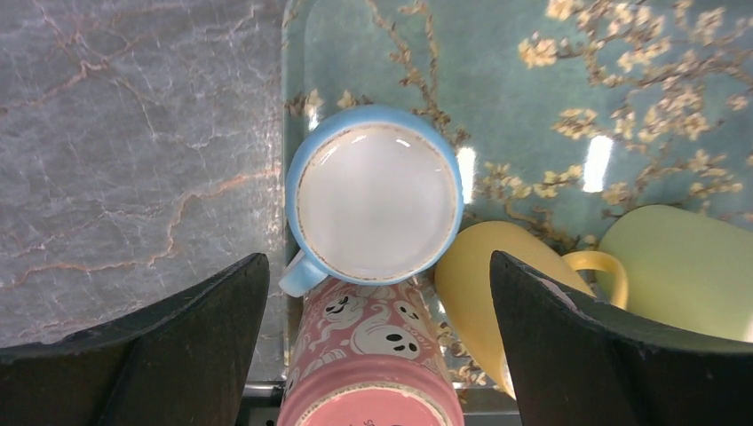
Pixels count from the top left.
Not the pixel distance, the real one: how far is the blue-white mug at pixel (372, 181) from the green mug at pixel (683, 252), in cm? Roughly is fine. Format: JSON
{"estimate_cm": 19}

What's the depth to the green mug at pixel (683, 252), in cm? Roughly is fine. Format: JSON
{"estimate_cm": 22}

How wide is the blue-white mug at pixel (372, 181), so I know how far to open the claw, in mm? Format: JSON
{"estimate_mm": 77}

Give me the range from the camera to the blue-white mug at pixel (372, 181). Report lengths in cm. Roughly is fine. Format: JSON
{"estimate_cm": 16}

